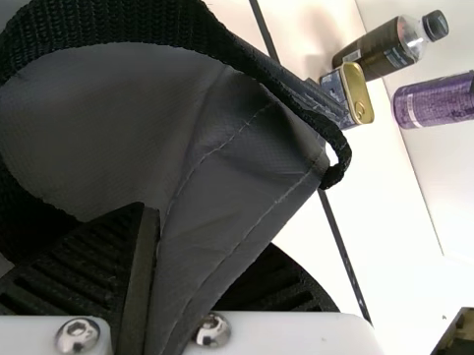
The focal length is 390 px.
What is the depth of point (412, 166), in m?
0.77
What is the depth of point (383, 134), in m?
0.72
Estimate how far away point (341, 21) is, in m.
0.71
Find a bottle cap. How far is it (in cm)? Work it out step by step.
Pixel: (435, 22)
Edge pixels: (429, 12), (442, 37)
Apparent span = √((442 − 429)² + (37 − 12)²) = 28 px
Physical span ≈ 4.0 cm
Distance = focal length × physical span / apparent span = 390 × 4.0 / 28 = 55.7 cm
